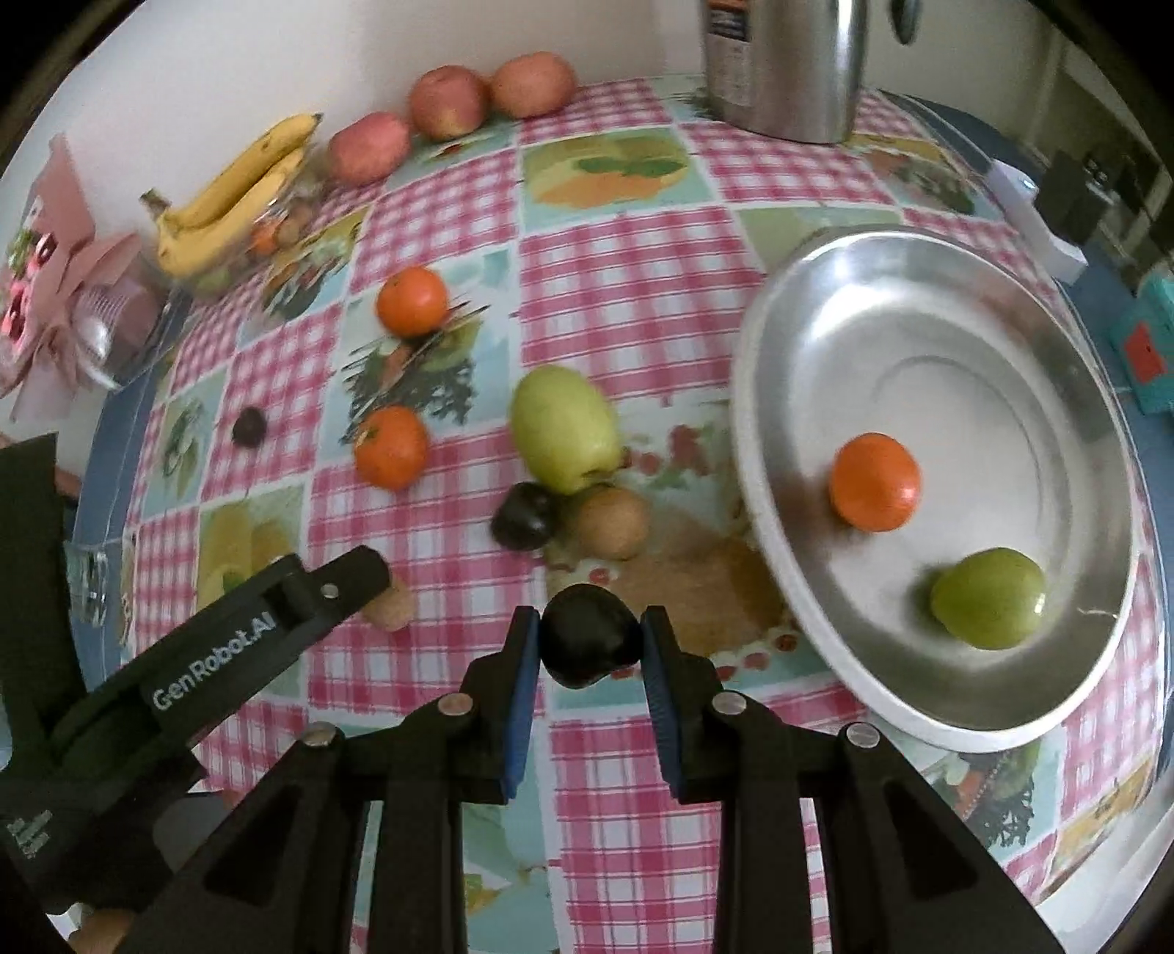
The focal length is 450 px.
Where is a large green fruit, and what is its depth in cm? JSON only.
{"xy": [564, 428], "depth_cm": 15.1}
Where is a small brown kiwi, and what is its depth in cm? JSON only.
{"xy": [613, 518], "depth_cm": 15.3}
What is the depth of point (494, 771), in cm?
6.6
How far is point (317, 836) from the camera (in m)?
0.044
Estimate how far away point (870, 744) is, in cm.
6.2
